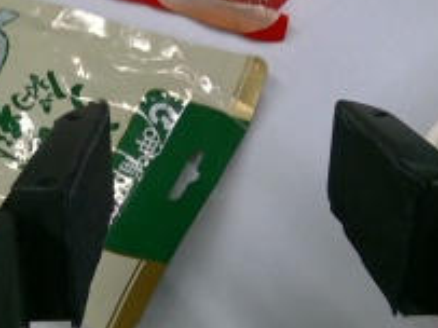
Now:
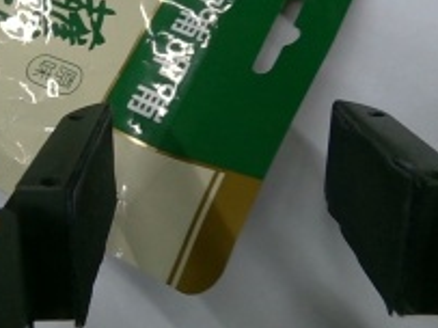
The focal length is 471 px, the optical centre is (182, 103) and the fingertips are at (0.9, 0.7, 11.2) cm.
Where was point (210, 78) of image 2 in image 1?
[140, 201]
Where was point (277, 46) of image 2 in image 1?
[184, 182]
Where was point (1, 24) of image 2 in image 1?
[2, 159]
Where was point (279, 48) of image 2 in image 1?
[185, 184]
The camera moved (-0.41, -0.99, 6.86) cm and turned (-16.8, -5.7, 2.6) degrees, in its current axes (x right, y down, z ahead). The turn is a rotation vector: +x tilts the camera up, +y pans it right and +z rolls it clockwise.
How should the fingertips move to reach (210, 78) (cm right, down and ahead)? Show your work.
Match in image 1: (140, 201)
Lens distortion: small
With the camera's turn undone = (140, 201) rotated by (16.8, 5.7, -2.6) degrees = (189, 62)
Disparity in x = 189 − 210 = -21 px
Pixels from centre = 189 − 182 = 7 px
Depth = (focal length × move right − pixels from centre × move ahead) ÷ disparity = (471 × (-0.41) − 7 × 6.86) ÷ (-21) = (-193.11 − 48.02) ÷ (-21) = -241.13 ÷ (-21) = 11.5 cm
Right of the camera = (x − centre x) × depth ÷ focal length = (210 − 182) × 11.5 ÷ 471 = 0.7 cm
Down from the camera = (y − centre y) × depth ÷ focal length = (78 − 103) × 11.5 ÷ 471 = -0.6 cm
From the fingertips = (right, down, depth) − fingertips = (0.7, -0.6, 11.5) − (0.9, 0.7, 11.2) = (-0.2, -1.3, 0.3) cm
Would the fingertips close on that exact spot? maybe
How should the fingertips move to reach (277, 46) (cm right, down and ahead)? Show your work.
Match in image 1: (184, 182)
Lens distortion: small
With the camera's turn undone = (184, 182) rotated by (16.8, 5.7, -2.6) degrees = (232, 42)
Disparity in x = 232 − 277 = -45 px
Pixels from centre = 232 − 182 = 50 px
Depth = (focal length × move right − pixels from centre × move ahead) ÷ disparity = (471 × (-0.41) − 50 × 6.86) ÷ (-45) = (-193.11 − 343) ÷ (-45) = -536.11 ÷ (-45) = 11.9 cm
Right of the camera = (x − centre x) × depth ÷ focal length = (277 − 182) × 11.9 ÷ 471 = 2.4 cm
Down from the camera = (y − centre y) × depth ÷ focal length = (46 − 103) × 11.9 ÷ 471 = -1.4 cm
From the fingertips = (right, down, depth) − fingertips = (2.4, -1.4, 11.9) − (0.9, 0.7, 11.2) = (1.5, -2.1, 0.7) cm
Would the fingertips close on that exact spot? no
